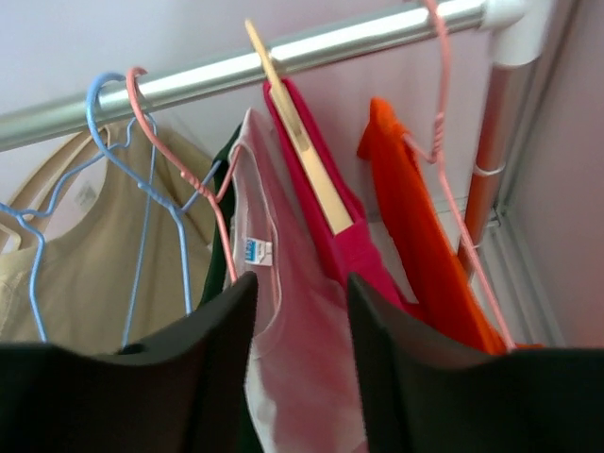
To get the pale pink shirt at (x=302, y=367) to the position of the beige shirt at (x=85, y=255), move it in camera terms 0.21 m left, 0.09 m up and 0.04 m forward.
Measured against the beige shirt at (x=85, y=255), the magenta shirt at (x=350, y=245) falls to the right in the image.
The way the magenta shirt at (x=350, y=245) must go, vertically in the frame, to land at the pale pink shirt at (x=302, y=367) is down.
